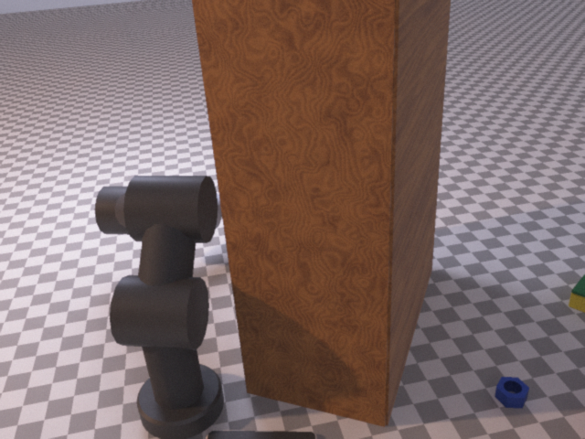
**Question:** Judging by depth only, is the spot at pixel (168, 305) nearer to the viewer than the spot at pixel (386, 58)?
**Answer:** no

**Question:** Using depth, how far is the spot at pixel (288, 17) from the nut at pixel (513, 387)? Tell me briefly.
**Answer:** ~594mm

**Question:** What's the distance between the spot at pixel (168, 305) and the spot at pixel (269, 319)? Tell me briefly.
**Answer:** Estimated: 137mm.

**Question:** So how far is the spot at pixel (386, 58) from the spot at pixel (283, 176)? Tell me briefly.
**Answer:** roughly 175mm

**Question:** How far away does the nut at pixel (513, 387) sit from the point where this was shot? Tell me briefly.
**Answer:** About 806mm from the camera.

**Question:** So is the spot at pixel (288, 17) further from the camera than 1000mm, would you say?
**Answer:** no

